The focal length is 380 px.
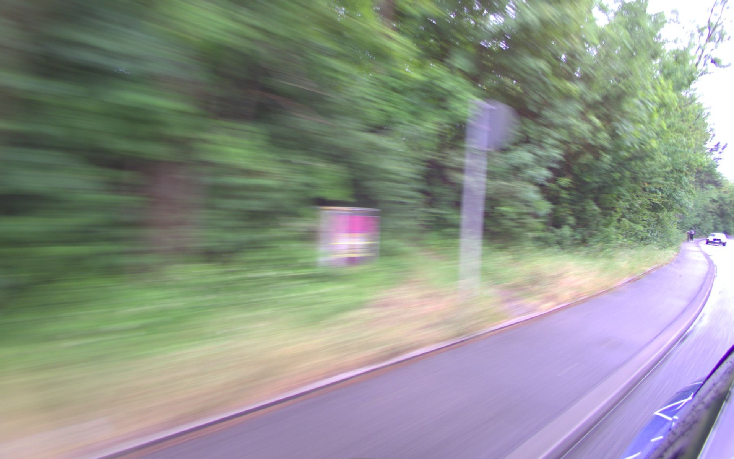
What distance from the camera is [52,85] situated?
2.78 meters

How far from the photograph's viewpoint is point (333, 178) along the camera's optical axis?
6.39 metres

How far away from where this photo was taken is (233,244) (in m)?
4.23

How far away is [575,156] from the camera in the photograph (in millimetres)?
10072

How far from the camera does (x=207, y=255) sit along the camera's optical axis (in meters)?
4.59

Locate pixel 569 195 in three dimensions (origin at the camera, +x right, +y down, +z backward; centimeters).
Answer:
(575, -78, -1050)

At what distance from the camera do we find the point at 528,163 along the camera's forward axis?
955 centimetres

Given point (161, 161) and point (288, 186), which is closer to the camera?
point (161, 161)

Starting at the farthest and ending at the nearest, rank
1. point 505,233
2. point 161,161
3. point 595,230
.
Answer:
point 595,230
point 505,233
point 161,161

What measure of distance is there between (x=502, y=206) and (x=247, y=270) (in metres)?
6.13

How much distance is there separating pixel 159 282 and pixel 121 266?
0.38 m

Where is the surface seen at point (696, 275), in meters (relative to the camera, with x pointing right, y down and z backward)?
(9.37, 1.35, -10.63)

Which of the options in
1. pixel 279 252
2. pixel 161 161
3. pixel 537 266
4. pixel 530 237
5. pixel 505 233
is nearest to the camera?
pixel 161 161

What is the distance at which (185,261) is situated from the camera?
4164 mm

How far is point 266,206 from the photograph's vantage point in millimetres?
4326

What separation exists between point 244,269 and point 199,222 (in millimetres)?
705

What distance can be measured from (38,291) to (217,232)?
1.55 metres

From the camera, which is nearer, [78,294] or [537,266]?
[78,294]

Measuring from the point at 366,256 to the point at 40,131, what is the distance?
408cm

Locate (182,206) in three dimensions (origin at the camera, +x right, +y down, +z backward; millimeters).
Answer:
(-1922, -192, -4068)

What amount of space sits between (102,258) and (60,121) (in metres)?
1.27

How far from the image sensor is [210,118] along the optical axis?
4.30m

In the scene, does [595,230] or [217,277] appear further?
[595,230]
